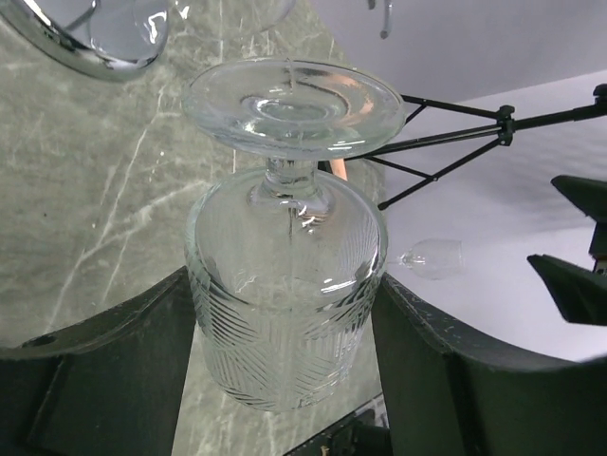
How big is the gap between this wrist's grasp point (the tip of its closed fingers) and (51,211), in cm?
19.8

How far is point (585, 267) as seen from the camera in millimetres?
766

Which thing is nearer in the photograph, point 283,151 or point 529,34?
point 283,151

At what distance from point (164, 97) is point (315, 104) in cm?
29.2

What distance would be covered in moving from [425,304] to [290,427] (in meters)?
0.46

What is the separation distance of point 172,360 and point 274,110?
3.04 inches

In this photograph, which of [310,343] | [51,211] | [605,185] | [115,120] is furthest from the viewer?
[605,185]

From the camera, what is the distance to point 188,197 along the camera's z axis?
365 millimetres

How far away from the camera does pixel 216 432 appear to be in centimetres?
37.2

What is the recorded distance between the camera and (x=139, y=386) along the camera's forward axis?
0.287 ft

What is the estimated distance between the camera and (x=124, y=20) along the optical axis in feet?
0.96

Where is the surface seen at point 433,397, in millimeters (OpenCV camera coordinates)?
(26, 33, 72)

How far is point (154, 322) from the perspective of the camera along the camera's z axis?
0.311 feet

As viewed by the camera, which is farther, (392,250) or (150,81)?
(392,250)

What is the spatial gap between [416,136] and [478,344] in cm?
100.4

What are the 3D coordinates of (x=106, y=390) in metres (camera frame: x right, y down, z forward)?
(-0.039, 0.032, 0.073)

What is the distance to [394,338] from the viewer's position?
10.3cm

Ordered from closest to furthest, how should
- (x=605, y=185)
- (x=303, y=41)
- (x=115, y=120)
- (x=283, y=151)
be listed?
(x=283, y=151) → (x=115, y=120) → (x=605, y=185) → (x=303, y=41)

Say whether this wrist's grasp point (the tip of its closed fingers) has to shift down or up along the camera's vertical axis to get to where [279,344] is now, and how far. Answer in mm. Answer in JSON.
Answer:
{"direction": "down", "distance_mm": 17}

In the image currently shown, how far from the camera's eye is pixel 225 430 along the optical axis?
1.258 ft

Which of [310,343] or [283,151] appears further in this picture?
[310,343]

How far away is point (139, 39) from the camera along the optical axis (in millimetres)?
307

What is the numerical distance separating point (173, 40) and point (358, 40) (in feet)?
1.64

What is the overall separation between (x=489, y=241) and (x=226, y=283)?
88.5cm

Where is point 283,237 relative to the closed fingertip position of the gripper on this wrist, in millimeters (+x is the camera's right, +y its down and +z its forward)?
(0, -16, -36)

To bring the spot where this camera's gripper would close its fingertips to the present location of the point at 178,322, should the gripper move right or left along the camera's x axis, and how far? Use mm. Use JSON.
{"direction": "left", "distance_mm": 32}

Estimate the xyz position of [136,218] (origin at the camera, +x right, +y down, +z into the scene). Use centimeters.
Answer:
(-14.0, -1.0, 31.1)
